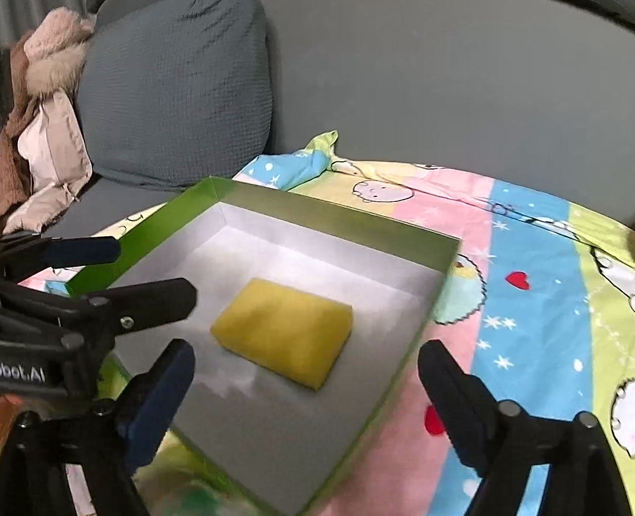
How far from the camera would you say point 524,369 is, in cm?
18.7 cm
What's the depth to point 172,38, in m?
0.319 m
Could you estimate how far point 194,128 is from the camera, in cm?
38.1 cm
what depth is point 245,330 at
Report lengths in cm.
21.8 cm
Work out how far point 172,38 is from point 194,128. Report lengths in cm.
14.5 cm
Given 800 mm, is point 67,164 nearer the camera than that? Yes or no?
yes
